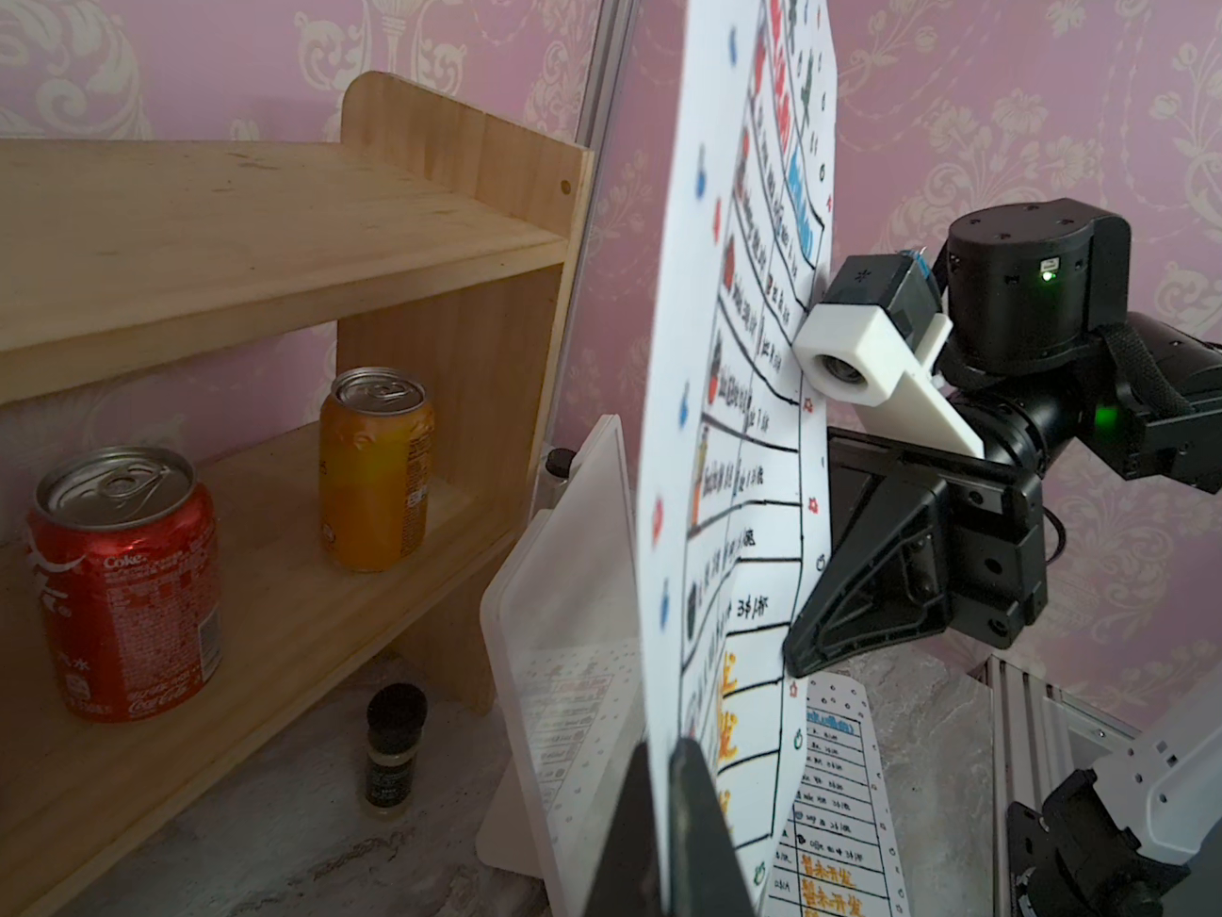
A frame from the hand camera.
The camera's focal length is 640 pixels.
> Sweeping your gaze from the left side of the picture, which of the orange can at (376, 428) or the red can at (124, 515) would you notice later?
the orange can
> Sweeping your gaze up the frame from its lower edge, which would you notice first, the orange can at (376, 428) or the small dark bottle at (401, 707)?
the small dark bottle
> Taking horizontal pixel position as a number rising toward the right, does the red can at (124, 515) score lower than the small dark bottle at (401, 707)?
yes
> In a re-render with exponential distance fog, which would show stronger contrast, the small dark bottle at (401, 707) or the red can at (124, 515)?
the red can
> Which wording, closer to or farther from, turns 'the red can at (124, 515) is ___ the lens than the small dark bottle at (401, 707)' into an incorrect statement?
farther from
> If the camera swivels sideways, in which direction, left or right, does the small dark bottle at (401, 707) get centred before it is lost?
left
